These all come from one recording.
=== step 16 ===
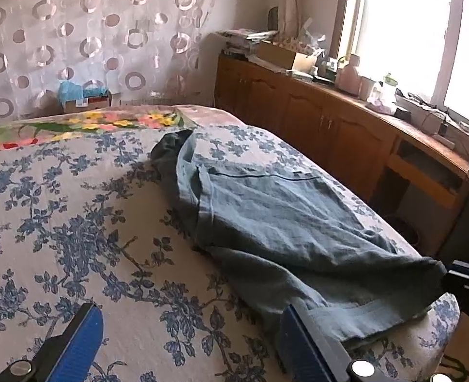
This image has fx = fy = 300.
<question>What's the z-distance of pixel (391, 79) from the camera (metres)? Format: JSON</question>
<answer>{"result_m": 1.47}</answer>
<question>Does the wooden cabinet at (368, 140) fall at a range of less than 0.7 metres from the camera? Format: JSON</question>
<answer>{"result": false}</answer>
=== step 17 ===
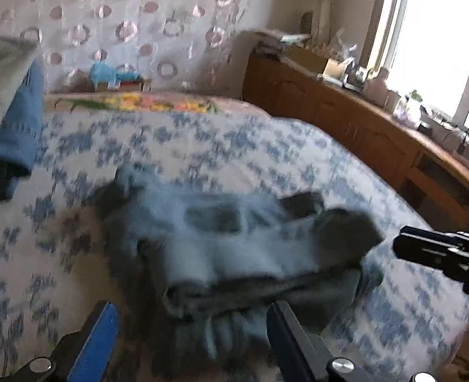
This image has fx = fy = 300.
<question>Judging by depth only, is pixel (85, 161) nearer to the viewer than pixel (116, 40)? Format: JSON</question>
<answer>{"result": true}</answer>
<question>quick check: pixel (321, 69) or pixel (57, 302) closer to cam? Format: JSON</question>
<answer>{"result": "pixel (57, 302)"}</answer>
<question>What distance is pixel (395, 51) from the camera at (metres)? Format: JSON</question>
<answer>{"result_m": 1.68}</answer>
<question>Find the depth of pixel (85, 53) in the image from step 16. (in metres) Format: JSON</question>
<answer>{"result_m": 1.60}</answer>
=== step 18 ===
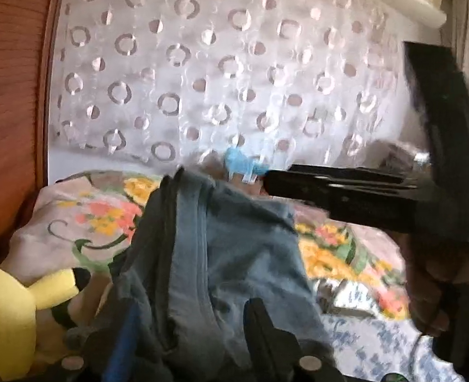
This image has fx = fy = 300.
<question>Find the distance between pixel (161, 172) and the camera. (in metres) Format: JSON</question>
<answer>{"result_m": 1.87}</answer>
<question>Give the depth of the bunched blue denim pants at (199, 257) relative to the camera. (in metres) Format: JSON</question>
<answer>{"result_m": 0.20}</answer>
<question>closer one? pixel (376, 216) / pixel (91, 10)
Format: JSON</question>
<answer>{"result": "pixel (376, 216)"}</answer>
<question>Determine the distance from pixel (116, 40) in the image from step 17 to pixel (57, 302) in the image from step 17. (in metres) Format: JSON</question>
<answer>{"result_m": 1.94}</answer>
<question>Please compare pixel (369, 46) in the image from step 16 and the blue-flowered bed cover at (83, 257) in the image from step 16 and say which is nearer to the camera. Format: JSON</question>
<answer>{"result": "blue-flowered bed cover at (83, 257) in the image from step 16"}</answer>
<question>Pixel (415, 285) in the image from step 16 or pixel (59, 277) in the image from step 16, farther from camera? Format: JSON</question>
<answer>{"result": "pixel (415, 285) in the image from step 16"}</answer>
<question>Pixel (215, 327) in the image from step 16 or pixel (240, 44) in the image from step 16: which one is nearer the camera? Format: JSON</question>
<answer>{"result": "pixel (215, 327) in the image from step 16"}</answer>
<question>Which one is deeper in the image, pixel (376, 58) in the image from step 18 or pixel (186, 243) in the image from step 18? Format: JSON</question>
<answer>{"result": "pixel (376, 58) in the image from step 18"}</answer>
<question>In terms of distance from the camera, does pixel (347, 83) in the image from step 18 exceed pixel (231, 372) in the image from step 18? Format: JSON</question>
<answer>{"result": true}</answer>
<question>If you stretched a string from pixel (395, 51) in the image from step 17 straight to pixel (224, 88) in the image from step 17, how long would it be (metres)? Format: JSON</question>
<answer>{"result_m": 1.29}</answer>
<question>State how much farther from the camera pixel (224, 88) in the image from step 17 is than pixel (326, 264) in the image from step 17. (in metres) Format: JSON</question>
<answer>{"result_m": 1.99}</answer>
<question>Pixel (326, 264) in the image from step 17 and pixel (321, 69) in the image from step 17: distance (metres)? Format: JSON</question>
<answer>{"result_m": 1.79}</answer>
